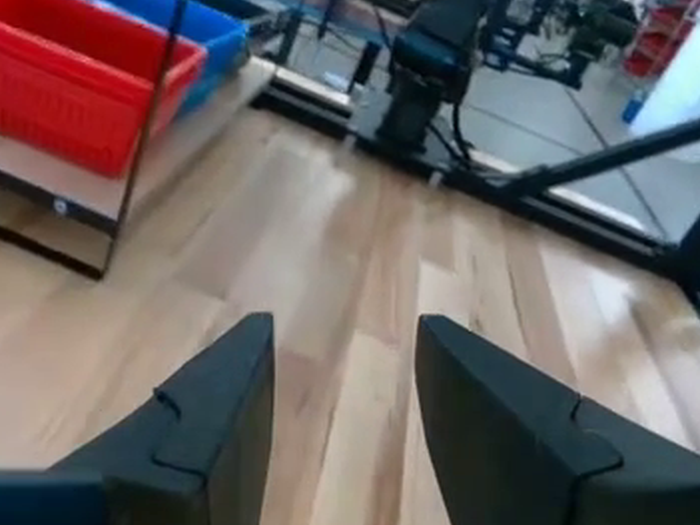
Operator: Which one is farther, camera-wise: pixel (24, 412) or pixel (240, 470)?
Robot: Pixel (24, 412)
Operator: Need to know how much deeper pixel (623, 400) is than pixel (417, 504).
Robot: 0.169 metres
Operator: From where the camera stands, is pixel (82, 26) or pixel (28, 270) closer?
Robot: Pixel (28, 270)
Operator: What's the length of the vector from pixel (24, 412) to pixel (417, 504)?
Robot: 0.208 metres
Operator: Based on this photo, what's the distance between pixel (82, 26) and pixel (216, 278)?
Robot: 0.210 metres
Operator: How far away from the viewer does pixel (216, 278) sit?
Robot: 0.446 metres
